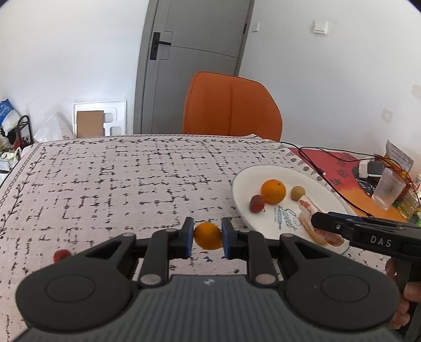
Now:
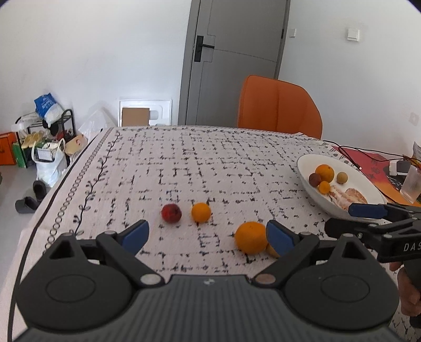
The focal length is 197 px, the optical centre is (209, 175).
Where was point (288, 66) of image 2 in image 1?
[250, 62]
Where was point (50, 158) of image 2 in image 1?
[8, 169]
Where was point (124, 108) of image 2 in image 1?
[78, 112]
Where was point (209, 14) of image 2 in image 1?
[168, 9]
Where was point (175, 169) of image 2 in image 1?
[83, 197]
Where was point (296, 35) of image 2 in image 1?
[259, 29]
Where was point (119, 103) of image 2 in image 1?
[73, 107]
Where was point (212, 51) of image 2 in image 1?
[168, 48]
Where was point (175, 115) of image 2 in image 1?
[130, 117]
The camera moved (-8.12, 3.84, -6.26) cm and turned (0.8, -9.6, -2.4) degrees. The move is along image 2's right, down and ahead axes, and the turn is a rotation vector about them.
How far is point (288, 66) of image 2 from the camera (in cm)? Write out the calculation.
Same point in image 1: (250, 62)
Lens distortion: too large to triangulate
Estimated depth ≈ 142.5 cm
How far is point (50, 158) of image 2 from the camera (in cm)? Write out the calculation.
Same point in image 1: (8, 169)
Lens distortion: too large to triangulate
Estimated depth ≈ 113.5 cm
